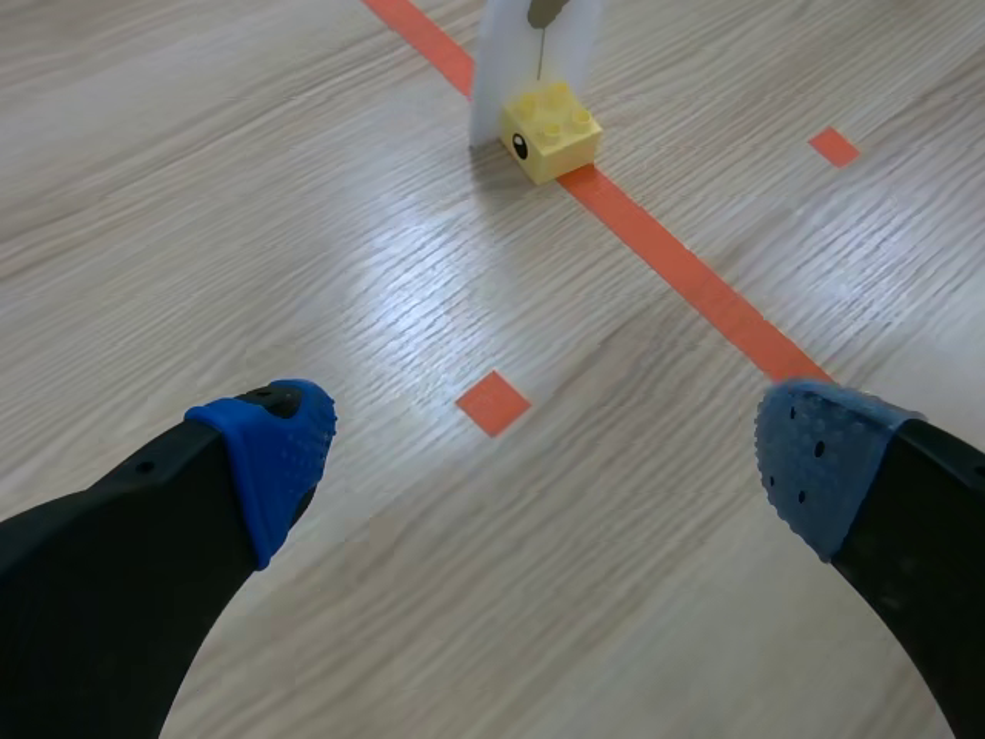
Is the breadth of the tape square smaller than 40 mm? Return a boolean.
True
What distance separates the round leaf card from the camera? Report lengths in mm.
About 242 mm.
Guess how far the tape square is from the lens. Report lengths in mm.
About 227 mm.
